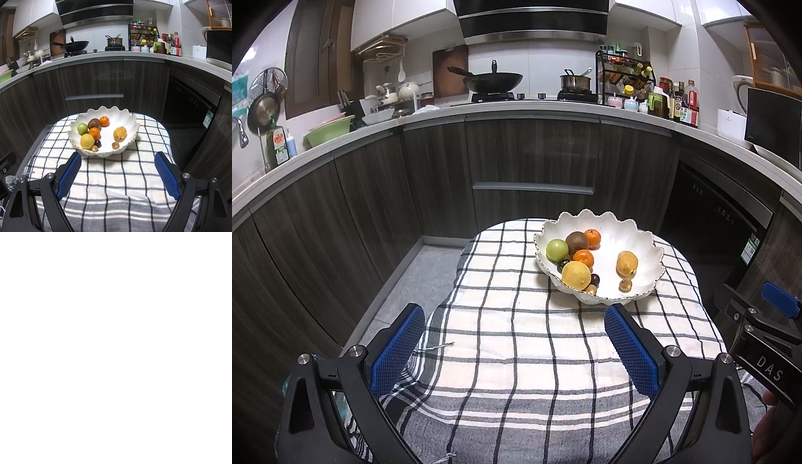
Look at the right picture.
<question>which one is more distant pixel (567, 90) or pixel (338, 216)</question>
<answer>pixel (567, 90)</answer>
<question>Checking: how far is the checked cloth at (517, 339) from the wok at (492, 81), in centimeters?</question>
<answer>110.7</answer>
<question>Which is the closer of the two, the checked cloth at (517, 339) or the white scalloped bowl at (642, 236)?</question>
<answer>checked cloth</answer>
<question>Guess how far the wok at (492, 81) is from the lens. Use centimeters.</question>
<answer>87.1</answer>
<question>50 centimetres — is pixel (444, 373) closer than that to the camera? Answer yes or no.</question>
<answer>yes</answer>
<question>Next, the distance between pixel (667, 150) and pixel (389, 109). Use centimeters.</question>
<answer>139.0</answer>
